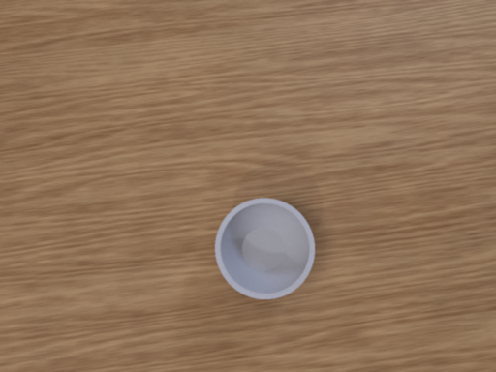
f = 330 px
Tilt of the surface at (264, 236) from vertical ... 90 deg
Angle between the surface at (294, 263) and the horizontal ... 57 deg
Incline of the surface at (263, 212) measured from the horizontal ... 59 deg
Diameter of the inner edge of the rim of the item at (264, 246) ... 2.8 in
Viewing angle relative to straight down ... 14 deg
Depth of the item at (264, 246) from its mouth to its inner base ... 1.1 in
